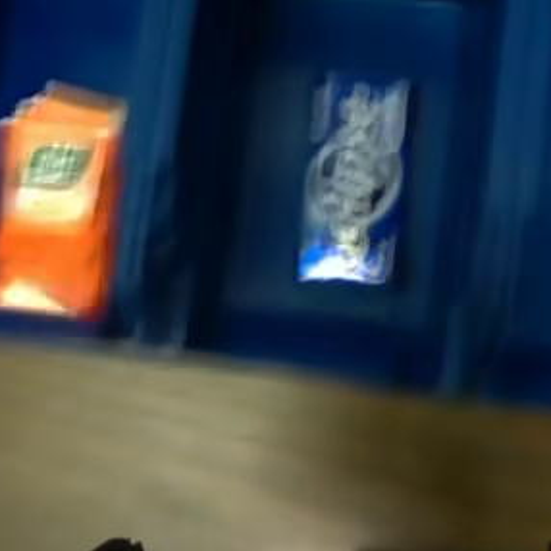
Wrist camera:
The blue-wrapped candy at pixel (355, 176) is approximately 3.4 centimetres in width.
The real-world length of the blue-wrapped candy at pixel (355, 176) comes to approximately 7.4 centimetres.
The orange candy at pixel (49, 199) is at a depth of 19.9 centimetres.
